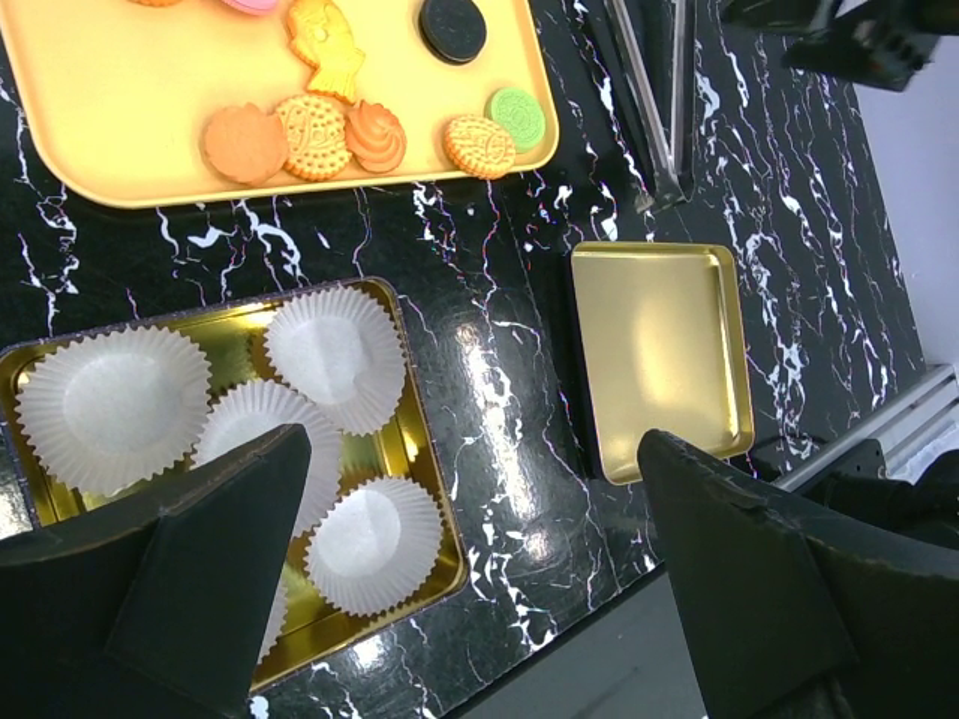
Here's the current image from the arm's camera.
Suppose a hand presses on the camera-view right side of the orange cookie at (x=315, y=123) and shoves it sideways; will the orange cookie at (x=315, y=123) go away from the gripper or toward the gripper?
Away from the gripper.
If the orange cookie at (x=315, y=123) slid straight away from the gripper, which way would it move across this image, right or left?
Left.
